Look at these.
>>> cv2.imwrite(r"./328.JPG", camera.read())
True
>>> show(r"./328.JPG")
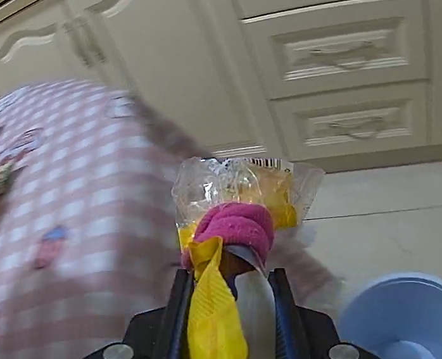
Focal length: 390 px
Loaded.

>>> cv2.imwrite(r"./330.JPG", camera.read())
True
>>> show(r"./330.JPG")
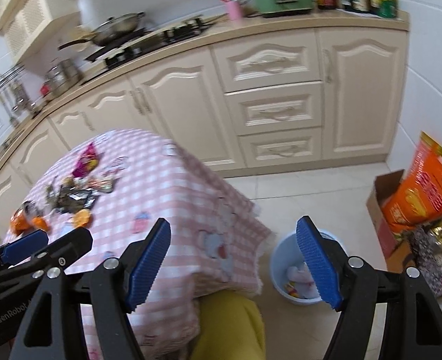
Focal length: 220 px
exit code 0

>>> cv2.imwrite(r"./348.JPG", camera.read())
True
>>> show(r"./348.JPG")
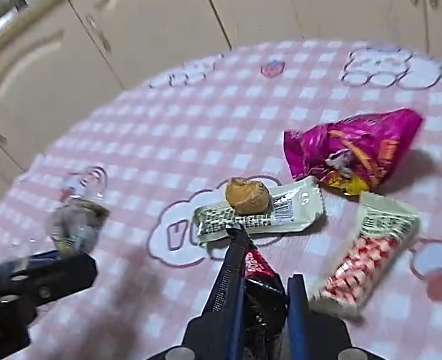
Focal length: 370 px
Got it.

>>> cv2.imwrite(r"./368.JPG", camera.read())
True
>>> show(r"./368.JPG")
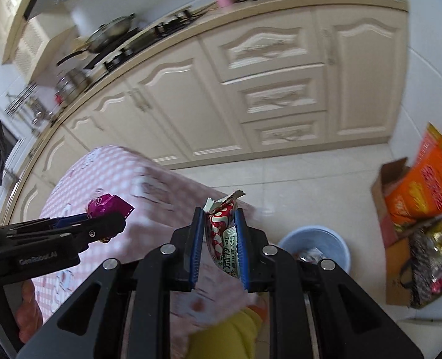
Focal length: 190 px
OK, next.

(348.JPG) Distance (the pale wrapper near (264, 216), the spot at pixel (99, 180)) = 6.4in
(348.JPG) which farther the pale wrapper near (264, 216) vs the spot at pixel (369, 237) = the pale wrapper near (264, 216)
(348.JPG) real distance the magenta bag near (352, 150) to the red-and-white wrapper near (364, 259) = 2.2in
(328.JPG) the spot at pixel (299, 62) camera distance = 33.6in
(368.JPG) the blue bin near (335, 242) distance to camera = 19.6in
